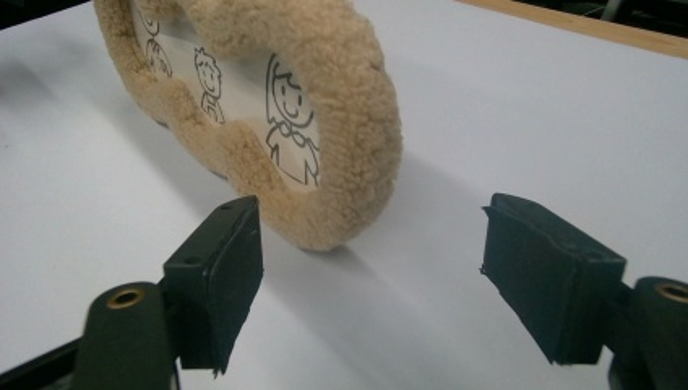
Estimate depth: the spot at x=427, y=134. 26.2 cm.
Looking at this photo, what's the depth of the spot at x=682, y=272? 18.2 cm.
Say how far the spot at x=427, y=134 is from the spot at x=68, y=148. 28.2 cm.
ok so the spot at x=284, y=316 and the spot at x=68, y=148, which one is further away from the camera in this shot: The spot at x=68, y=148.
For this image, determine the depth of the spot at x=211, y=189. 24.0 cm.
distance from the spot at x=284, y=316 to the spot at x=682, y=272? 20.7 cm.
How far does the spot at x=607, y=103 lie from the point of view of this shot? 27.2 cm.
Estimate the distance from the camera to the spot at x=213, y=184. 24.3 cm.
